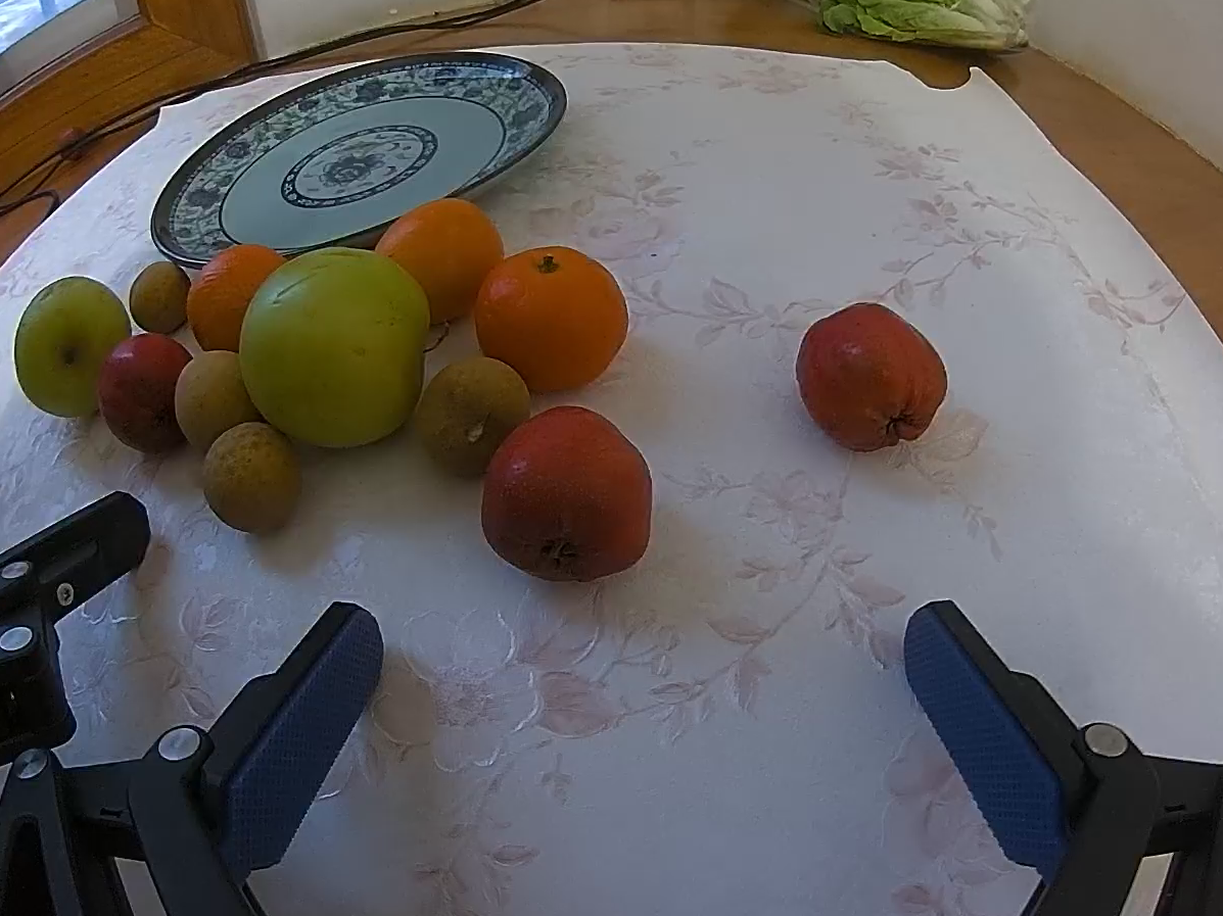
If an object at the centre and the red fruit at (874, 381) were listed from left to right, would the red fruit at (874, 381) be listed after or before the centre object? after
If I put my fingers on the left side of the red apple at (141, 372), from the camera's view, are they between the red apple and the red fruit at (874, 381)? no
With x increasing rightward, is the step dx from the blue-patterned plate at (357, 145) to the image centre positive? yes
